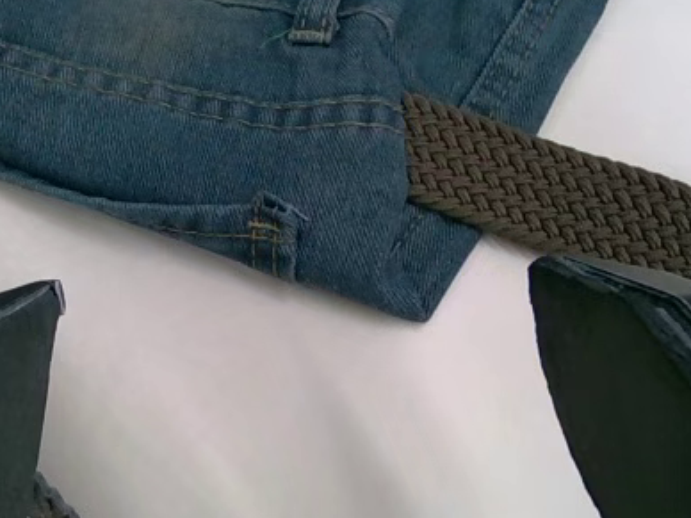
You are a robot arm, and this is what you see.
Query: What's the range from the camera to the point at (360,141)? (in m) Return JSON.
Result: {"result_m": 0.199}
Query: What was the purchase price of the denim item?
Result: The photo cannot show that.
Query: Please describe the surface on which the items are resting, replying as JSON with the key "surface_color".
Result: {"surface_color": "white"}
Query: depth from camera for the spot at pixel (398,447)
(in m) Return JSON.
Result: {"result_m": 0.185}
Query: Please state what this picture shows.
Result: The picture shows a blue denim item with visible stitching and a brown braided strap on a plain white surface, with dark gripper fingers at the left and right edges.
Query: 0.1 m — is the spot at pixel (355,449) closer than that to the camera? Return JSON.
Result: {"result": false}
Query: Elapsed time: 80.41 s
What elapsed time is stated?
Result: The stated elapsed time is 80.41 s.
